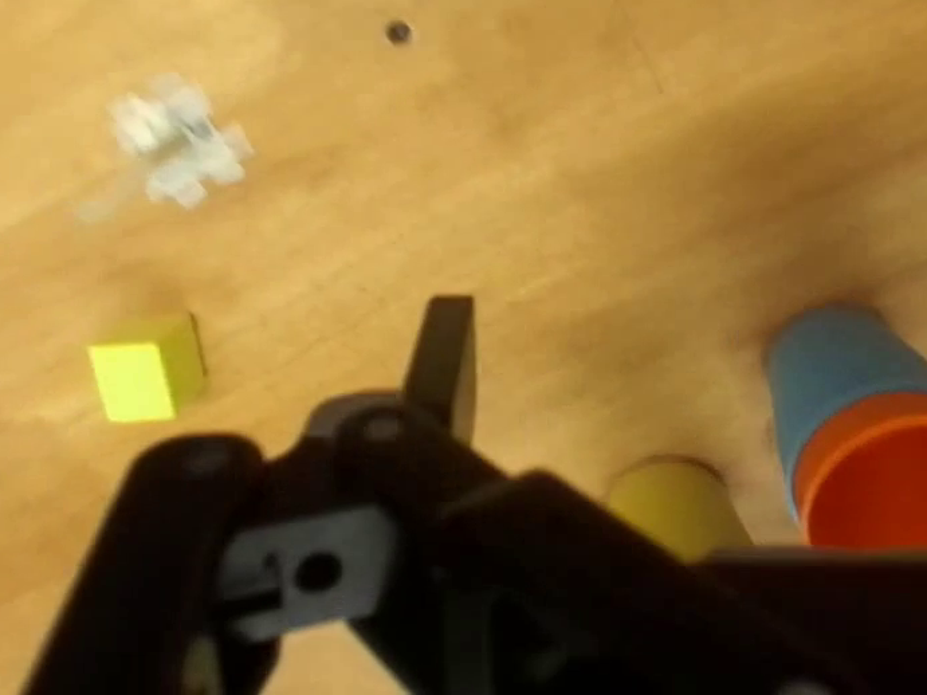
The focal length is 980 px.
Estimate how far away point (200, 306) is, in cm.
41.8
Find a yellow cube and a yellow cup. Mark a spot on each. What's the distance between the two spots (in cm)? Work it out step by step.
Yellow cube: pixel (149, 370), depth ≈ 39.6 cm
Yellow cup: pixel (668, 498), depth ≈ 40.9 cm
Gap across the image ≈ 21.8 cm
Depth gap = 40.9 - 39.6 = 1.3 cm
Total distance = √(gap across the image² + depth gap²) = √(21.8² + 1.3²) = 21.8 cm
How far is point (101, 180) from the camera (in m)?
0.397
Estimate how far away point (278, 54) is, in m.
0.379
